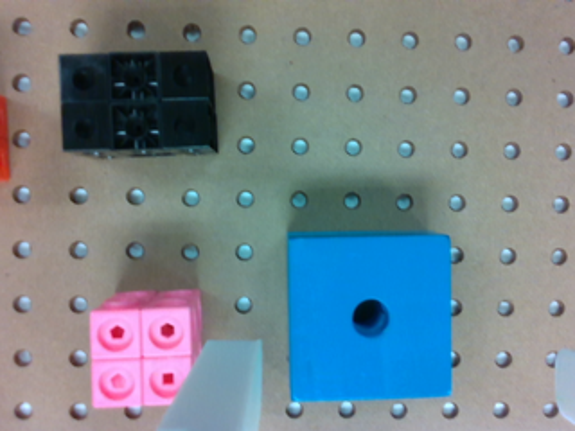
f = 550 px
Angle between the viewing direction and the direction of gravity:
4°
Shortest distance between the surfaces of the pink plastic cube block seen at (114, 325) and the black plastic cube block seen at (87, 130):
5.9 cm
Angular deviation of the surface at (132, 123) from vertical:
83°
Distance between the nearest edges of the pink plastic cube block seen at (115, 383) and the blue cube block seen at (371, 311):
6.1 cm
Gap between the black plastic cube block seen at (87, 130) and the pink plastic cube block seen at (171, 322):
6.3 cm
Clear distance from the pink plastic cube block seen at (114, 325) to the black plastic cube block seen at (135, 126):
6.0 cm
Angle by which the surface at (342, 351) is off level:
1°
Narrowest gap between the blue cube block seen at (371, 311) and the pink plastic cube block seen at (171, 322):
3.9 cm
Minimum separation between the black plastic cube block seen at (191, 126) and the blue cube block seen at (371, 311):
4.7 cm
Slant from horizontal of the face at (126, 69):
15°
